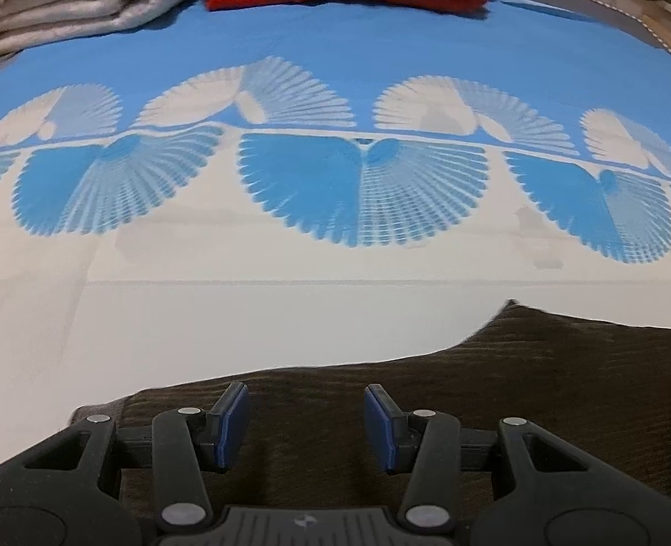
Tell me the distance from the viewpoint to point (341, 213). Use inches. ~15 in
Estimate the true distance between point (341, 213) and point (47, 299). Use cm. ~29 cm
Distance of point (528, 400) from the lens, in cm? ~26 cm
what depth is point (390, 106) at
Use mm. ~486 mm
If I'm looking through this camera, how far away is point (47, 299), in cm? ~31 cm
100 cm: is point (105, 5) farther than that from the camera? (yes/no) no
